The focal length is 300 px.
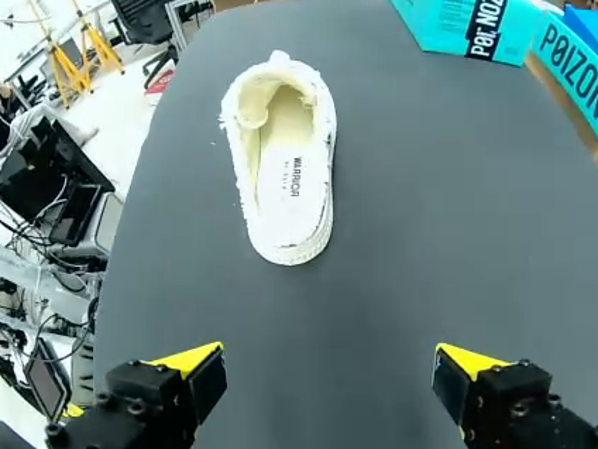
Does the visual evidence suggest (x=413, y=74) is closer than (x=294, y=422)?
No

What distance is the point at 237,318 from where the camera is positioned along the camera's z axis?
24.9 cm

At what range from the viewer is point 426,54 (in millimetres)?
420

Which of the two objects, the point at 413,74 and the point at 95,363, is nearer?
the point at 95,363

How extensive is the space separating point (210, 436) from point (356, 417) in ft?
0.411

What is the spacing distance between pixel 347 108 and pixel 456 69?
226mm

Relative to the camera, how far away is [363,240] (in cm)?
27.1

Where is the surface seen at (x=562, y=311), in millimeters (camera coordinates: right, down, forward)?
(267, 88, 204)

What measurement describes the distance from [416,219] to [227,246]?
0.613 ft

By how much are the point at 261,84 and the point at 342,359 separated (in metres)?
0.247

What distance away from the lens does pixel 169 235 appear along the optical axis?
30.0 cm

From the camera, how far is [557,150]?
0.987 feet

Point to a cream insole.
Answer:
(284, 164)

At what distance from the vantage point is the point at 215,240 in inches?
11.38

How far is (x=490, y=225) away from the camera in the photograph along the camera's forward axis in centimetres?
26.1

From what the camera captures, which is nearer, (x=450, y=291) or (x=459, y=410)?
(x=459, y=410)

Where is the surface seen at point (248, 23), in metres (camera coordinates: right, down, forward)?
(-0.121, -0.448, 0.546)

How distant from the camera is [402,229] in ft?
0.890
